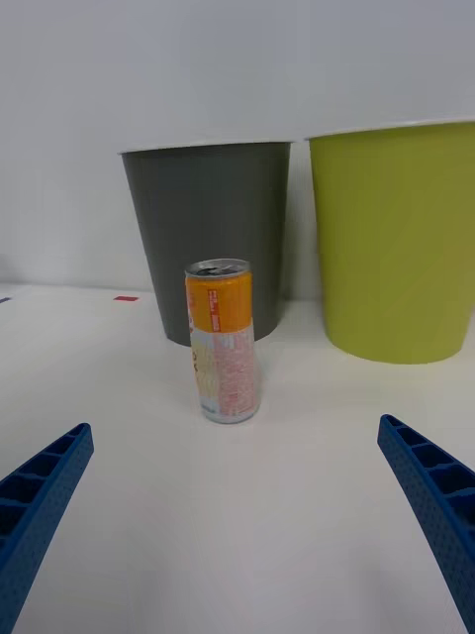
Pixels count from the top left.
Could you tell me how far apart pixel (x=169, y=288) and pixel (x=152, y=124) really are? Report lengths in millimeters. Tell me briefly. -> Best guess: 287 millimeters.
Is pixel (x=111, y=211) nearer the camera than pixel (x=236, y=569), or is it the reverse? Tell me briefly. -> Pixel (x=236, y=569), it seems.
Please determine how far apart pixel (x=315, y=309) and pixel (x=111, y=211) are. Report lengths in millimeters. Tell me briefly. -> 388 millimeters
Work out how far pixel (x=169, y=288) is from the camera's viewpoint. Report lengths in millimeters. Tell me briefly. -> 460 millimeters.
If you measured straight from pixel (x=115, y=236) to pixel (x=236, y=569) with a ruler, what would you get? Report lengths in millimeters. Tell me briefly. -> About 595 millimeters.
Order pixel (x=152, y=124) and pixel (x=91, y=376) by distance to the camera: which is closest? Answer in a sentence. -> The closer one is pixel (x=91, y=376).
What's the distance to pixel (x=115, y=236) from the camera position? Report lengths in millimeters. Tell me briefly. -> 691 millimeters, roughly.
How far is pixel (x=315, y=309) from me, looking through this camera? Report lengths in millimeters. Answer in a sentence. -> It's 575 millimeters away.
